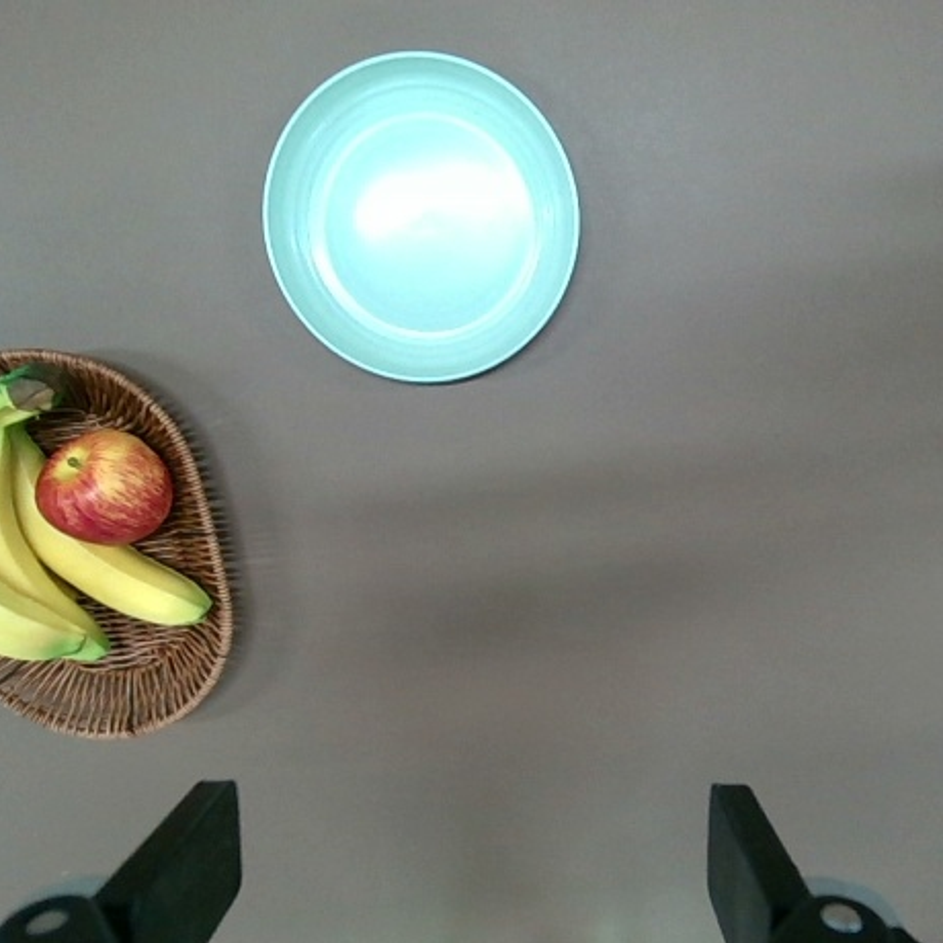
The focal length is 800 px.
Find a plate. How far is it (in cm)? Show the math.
Location: (423, 206)
Opposite edges: (421, 52), (421, 382)
Apparent span = 382 - 52 = 330 px
Real span ≈ 19.8 cm
Distance from the camera = focal length × real span / apparent span = 800 × 19.8 / 330 = 48.0 cm
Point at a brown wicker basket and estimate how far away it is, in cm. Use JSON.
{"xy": [158, 671], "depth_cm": 58.3}
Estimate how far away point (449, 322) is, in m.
0.529
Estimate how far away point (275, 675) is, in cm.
59.7
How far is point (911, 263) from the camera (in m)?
0.528
